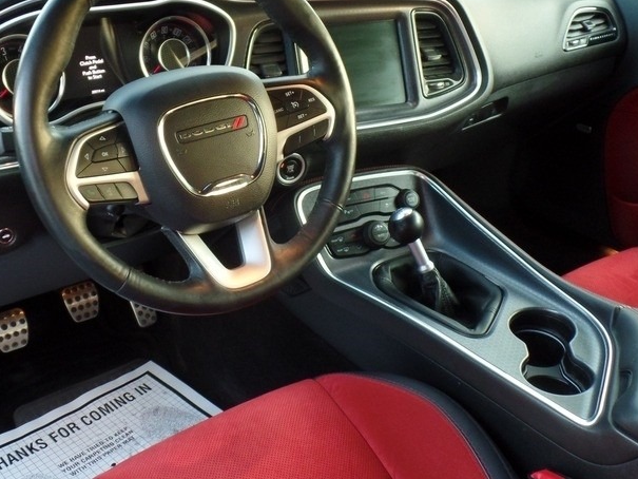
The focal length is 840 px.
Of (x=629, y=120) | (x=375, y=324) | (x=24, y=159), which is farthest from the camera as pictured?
(x=629, y=120)

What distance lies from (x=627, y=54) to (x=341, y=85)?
1.22 meters

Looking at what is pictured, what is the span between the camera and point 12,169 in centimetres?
122

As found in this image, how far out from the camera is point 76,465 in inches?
62.0

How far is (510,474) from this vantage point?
112cm

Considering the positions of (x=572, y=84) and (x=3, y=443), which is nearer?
(x=3, y=443)

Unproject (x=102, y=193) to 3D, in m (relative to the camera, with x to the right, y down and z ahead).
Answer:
(-0.26, -0.06, 1.01)

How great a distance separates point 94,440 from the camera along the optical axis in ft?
5.36

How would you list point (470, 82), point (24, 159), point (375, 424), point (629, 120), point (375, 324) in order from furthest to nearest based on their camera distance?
point (629, 120) → point (470, 82) → point (375, 324) → point (375, 424) → point (24, 159)

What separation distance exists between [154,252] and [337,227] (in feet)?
1.18

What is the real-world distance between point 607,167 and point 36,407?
155 cm

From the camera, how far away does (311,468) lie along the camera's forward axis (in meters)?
1.11

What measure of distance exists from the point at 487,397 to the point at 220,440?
40 centimetres

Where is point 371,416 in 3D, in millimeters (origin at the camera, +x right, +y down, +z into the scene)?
(74, 251, 1187)

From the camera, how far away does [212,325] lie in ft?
6.12

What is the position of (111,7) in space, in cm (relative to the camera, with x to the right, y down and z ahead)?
(-30, -34, 123)

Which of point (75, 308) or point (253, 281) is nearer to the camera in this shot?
point (253, 281)

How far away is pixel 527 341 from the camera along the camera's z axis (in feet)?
4.63

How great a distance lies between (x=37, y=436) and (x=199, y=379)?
368 mm

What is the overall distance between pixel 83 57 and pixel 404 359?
694mm

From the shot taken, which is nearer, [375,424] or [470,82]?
[375,424]

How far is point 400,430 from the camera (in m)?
1.16

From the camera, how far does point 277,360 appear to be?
1763 mm
